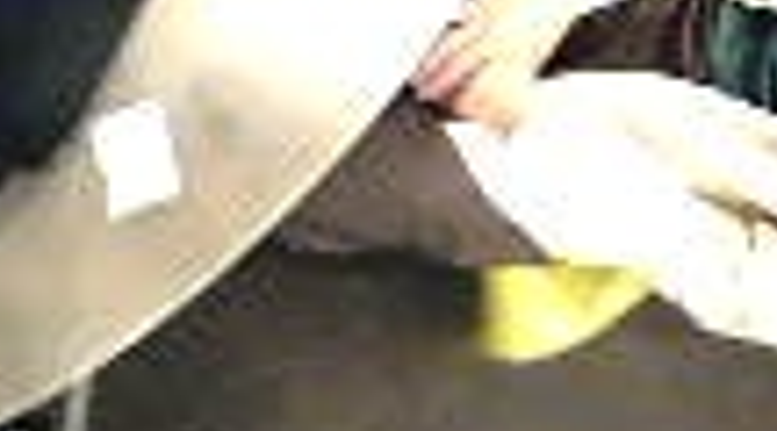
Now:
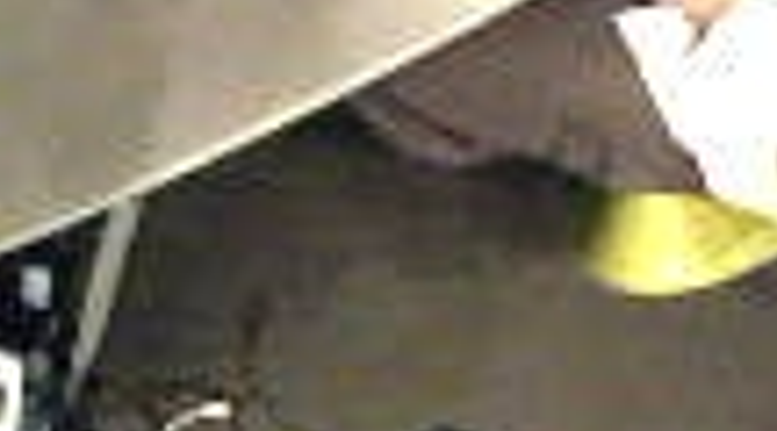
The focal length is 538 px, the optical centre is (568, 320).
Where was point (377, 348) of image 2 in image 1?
out of view
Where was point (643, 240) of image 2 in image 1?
[527, 313]
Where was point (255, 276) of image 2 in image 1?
[204, 416]
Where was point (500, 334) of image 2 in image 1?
[438, 424]
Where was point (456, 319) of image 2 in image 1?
[395, 419]
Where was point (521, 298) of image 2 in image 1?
[446, 389]
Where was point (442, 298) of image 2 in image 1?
[377, 402]
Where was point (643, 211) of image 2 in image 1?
[516, 289]
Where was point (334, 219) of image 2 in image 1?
[264, 351]
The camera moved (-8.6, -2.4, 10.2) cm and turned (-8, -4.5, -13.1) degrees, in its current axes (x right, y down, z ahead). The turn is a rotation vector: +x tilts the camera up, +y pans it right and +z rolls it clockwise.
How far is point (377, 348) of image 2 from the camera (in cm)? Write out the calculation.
Same point in image 1: out of view, so can't triangulate
Depth by eye ≈ 107.7 cm
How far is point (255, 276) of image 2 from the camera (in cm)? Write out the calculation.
Same point in image 1: (204, 416)
Lens distortion: too large to triangulate
Depth by eye ≈ 89.4 cm
